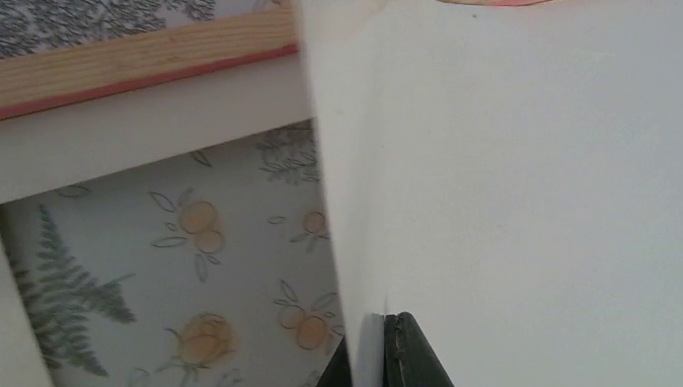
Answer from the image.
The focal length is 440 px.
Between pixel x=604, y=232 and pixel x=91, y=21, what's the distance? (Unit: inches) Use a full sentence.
The real-world distance between pixel x=604, y=232 and pixel x=91, y=21 is approximately 8.9 in.
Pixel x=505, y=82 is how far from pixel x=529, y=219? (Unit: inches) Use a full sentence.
From pixel x=529, y=219 to pixel x=505, y=82 it is 2.4 in.
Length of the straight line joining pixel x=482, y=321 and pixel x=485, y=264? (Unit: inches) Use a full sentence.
A straight line from pixel x=482, y=321 to pixel x=485, y=264 would be 0.9 in long.
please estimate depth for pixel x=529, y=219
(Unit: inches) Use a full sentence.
Pixel x=529, y=219 sits 7.4 in from the camera.
